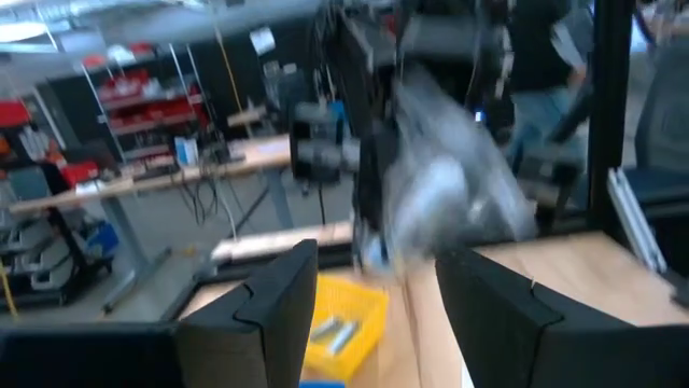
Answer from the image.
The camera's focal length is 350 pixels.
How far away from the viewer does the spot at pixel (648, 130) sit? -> 5.2 feet
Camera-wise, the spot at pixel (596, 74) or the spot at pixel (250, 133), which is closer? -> The spot at pixel (596, 74)
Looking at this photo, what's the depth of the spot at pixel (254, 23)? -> 14.6 feet
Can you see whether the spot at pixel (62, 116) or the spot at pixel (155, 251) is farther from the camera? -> The spot at pixel (62, 116)
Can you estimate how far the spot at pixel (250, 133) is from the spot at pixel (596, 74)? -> 14.3 feet
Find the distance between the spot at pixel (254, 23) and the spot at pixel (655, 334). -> 16.7 feet
